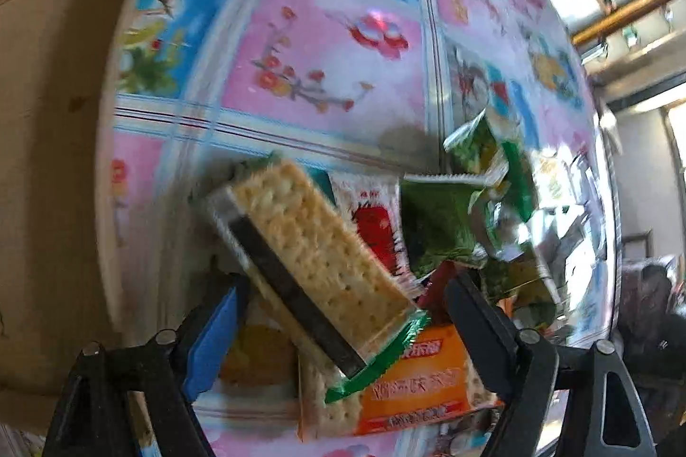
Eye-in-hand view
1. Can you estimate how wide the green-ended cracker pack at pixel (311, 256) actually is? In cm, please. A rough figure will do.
5 cm
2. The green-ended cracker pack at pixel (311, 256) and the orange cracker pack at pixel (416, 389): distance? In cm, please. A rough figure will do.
9 cm
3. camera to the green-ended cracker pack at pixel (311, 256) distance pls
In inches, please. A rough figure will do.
4 in
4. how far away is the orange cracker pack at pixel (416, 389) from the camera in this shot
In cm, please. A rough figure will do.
12 cm
